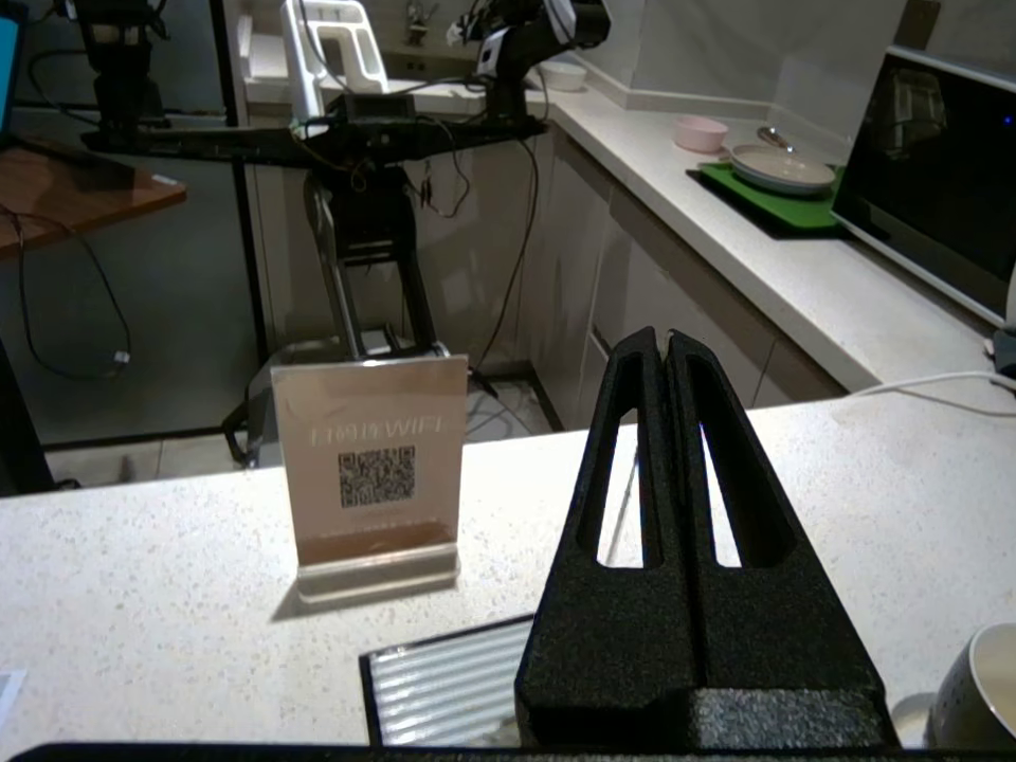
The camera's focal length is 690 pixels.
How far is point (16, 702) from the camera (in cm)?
34.3
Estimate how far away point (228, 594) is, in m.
0.414
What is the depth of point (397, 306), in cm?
164.8
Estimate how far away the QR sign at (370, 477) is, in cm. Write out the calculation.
True size ≈ 4.3 cm
Edges: (340, 481), (415, 472)
Size in the image = sqrt((415 - 340)^2 + (481 - 472)^2) = 76 px
Distance from the camera = focal length * true size / size in the image = 690 * 4.3 / 76 = 39.0 cm
